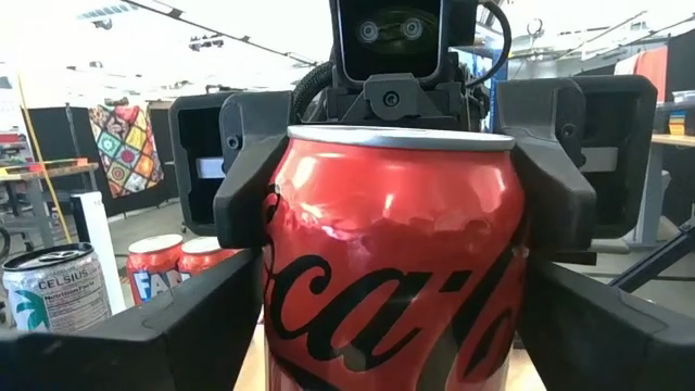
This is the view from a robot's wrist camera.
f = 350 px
Query: Camera distance of point [299, 150] (mm)? Digits only.
Result: 76
Query: Camera distance of point [409, 340] (mm)? Digits only.
Result: 65
Query: Camera distance of point [364, 49] (mm)? Digits only.
Result: 155
Query: Camera distance of point [358, 352] (mm)? Digits only.
Result: 67
Query: Camera distance of point [654, 184] (mm)? Digits only.
Result: 2827
